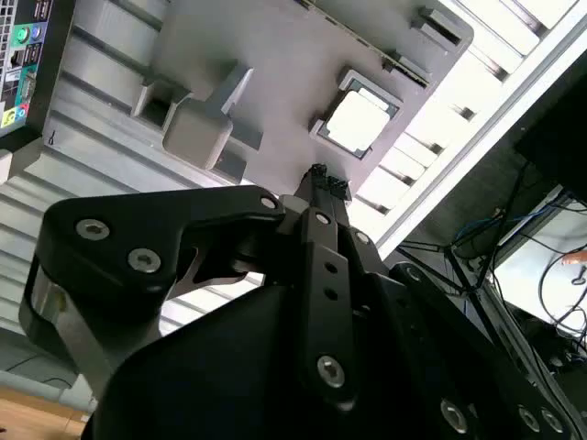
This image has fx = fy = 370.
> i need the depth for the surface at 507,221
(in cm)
115.9 centimetres or so.
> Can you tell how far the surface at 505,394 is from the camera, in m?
Maybe 0.083 metres.
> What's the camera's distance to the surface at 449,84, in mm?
Looks like 311 millimetres.
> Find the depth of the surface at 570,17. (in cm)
About 28.2 centimetres.
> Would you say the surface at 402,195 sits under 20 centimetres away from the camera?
No
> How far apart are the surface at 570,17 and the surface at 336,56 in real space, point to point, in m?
Around 0.185 metres.
